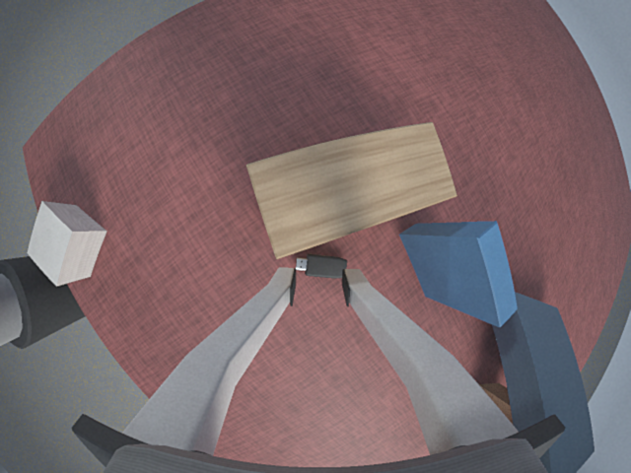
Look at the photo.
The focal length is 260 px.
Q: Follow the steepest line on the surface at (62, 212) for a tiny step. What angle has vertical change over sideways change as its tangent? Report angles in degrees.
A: approximately 90°
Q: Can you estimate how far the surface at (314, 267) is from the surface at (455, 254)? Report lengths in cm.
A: approximately 9 centimetres
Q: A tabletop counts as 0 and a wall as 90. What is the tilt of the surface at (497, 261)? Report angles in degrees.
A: approximately 0°
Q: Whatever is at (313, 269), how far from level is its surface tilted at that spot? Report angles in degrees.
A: approximately 2°
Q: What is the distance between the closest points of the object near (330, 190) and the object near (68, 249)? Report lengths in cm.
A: approximately 12 centimetres
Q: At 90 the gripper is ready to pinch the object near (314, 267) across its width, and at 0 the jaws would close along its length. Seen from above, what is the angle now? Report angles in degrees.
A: approximately 6°
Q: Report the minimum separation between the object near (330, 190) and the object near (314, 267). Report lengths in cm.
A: approximately 1 centimetre
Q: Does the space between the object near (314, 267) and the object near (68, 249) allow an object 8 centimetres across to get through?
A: yes
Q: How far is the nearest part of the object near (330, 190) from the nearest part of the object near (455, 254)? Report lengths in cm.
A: approximately 2 centimetres
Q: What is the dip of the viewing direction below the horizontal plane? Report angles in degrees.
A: approximately 80°
